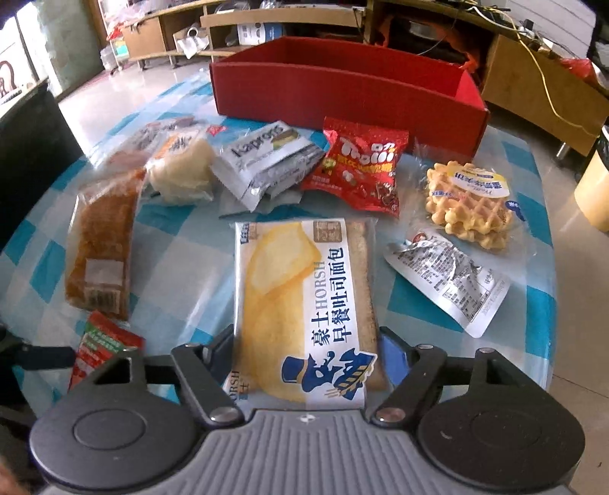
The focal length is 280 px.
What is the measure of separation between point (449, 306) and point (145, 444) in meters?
0.165

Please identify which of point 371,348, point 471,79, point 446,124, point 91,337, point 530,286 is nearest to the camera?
point 371,348

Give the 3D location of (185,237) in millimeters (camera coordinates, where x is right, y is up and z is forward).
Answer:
(-93, 21, 205)

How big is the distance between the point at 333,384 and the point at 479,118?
0.237m

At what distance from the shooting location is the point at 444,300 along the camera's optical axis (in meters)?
0.159

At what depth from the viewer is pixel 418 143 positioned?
23.0 cm

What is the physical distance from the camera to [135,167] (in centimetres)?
21.3

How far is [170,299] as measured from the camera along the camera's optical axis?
18.1cm

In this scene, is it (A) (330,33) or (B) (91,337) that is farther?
(A) (330,33)

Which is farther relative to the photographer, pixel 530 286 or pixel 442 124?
pixel 442 124

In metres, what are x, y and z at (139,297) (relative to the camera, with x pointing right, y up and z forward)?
(-0.123, -0.024, 0.182)

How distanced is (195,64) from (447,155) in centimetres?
154.7

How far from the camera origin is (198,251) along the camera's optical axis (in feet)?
0.649

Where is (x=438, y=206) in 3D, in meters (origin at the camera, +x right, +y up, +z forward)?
(0.099, 0.044, 0.195)

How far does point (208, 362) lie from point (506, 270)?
21.5 centimetres

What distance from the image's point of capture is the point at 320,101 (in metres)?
0.241

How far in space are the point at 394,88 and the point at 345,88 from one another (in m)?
0.046

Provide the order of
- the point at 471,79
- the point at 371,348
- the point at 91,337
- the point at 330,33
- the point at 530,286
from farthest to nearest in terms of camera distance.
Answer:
the point at 330,33 → the point at 471,79 → the point at 530,286 → the point at 91,337 → the point at 371,348

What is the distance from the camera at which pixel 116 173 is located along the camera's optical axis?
7.74 inches

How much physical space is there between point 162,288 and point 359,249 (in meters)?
0.139

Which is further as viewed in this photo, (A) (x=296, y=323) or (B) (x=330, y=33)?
(B) (x=330, y=33)

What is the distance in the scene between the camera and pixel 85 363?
14.2cm

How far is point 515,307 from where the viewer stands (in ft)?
0.552
